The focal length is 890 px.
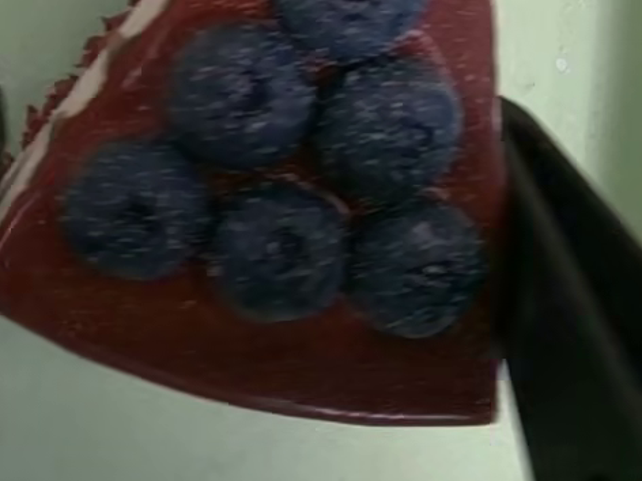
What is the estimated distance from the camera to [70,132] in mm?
97

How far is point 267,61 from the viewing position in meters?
0.093

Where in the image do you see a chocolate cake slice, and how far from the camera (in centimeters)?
(305, 207), 9.8 centimeters

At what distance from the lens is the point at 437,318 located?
0.342ft

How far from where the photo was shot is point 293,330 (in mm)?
105

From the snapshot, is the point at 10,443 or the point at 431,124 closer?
the point at 431,124

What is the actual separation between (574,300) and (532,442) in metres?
0.018

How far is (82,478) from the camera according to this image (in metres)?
0.160

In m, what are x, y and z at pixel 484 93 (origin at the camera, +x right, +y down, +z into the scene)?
(0.018, -0.017, 0.103)

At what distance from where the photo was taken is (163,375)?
10.5 cm

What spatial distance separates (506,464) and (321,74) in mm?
106

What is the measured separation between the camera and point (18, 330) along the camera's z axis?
0.148 metres

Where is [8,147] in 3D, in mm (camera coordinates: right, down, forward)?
(-50, -15, 134)

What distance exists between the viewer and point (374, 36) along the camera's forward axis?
9.5cm

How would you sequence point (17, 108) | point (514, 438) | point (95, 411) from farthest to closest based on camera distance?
point (514, 438)
point (95, 411)
point (17, 108)

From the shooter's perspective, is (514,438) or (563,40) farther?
(514,438)
